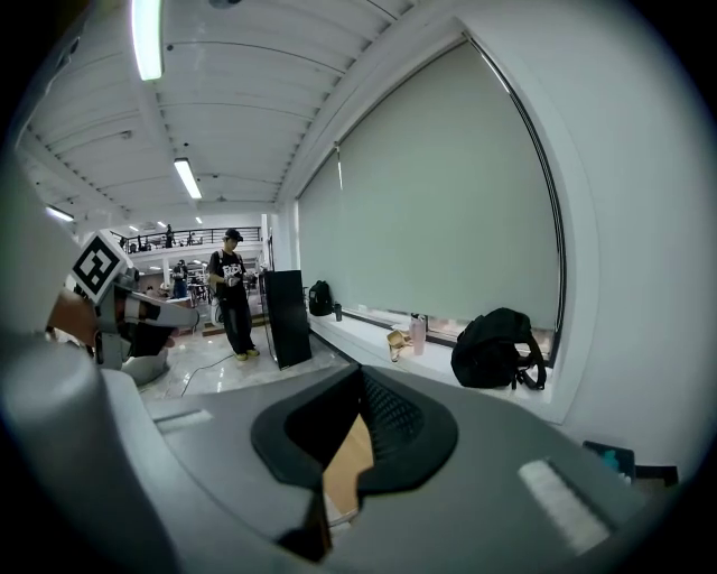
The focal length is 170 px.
Q1. Can you tell how far point <310, 170> is from the camera? Answer in a sentence.
A1. It's about 2.26m away.

Q2. Going by depth from the camera, is point <390, 201> the nearer one relative to point <491, 268>?
A2. nope

Q3. Please report the distance between the lens and point <283, 316>. Answer in a sentence.
A3. It's 1.64m away.

Q4. Estimate, in the real 3D scene, the distance from point <469, 230> to point <491, 268>. Tell me briefly.
A4. ~0.24m

Q5. Would you say point <347, 264> or point <469, 230> is farther from the camera? Answer in a sentence.
A5. My answer is point <347, 264>.

Q6. please estimate depth for point <344, 289>
Tell me briefly.
A6. Estimated at 1.98m.

